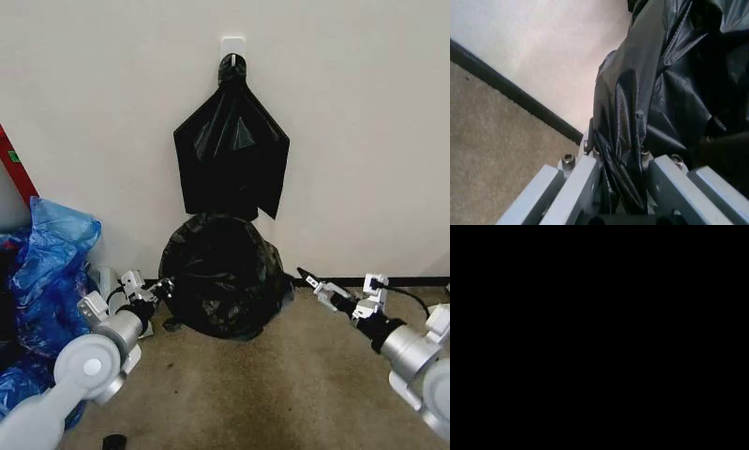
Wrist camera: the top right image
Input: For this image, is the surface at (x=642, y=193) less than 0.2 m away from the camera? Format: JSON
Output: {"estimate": true}
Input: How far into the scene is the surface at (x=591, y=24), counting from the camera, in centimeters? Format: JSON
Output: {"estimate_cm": 32.4}
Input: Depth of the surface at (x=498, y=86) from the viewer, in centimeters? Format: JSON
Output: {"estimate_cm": 42.4}
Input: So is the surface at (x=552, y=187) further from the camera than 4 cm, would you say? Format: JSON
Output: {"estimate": true}
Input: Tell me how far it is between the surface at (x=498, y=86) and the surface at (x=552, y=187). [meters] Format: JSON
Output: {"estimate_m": 0.442}
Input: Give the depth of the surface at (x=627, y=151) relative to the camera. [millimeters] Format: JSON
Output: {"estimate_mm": 86}
